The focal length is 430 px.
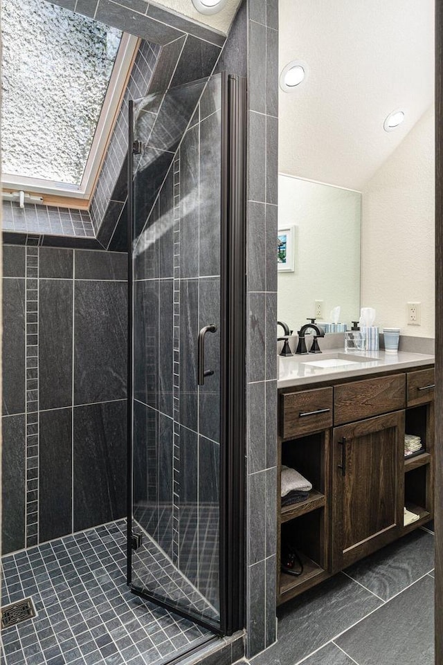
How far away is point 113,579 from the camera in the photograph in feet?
6.12

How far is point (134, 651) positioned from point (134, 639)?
0.17 ft

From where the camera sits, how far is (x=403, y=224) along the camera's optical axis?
2.57 meters

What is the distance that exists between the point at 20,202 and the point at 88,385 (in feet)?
3.03

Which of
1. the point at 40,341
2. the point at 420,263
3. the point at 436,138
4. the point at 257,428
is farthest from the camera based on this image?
the point at 420,263

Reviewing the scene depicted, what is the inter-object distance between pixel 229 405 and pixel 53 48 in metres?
1.47

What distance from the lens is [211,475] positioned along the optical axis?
1512mm

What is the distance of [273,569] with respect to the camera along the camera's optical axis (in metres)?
1.55

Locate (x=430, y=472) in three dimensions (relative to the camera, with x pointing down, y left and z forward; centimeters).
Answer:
(72, -108, 224)

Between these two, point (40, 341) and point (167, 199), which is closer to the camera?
point (167, 199)

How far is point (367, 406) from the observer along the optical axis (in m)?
1.89

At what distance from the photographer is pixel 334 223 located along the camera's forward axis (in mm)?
2611

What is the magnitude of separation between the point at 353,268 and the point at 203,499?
5.89ft

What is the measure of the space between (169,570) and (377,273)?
6.66 feet

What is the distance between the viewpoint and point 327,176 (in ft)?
8.27

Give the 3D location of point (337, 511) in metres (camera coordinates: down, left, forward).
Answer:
(0.74, -0.48, 1.79)

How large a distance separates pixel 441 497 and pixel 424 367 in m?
2.02

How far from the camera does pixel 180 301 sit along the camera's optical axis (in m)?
1.59

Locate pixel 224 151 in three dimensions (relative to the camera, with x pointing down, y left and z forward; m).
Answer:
(-0.58, -0.01, 1.39)

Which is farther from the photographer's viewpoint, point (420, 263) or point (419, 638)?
point (420, 263)

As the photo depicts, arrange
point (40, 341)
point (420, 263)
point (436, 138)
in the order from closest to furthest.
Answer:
point (436, 138)
point (40, 341)
point (420, 263)

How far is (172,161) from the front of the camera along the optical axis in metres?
1.57

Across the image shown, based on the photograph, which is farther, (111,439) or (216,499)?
(111,439)
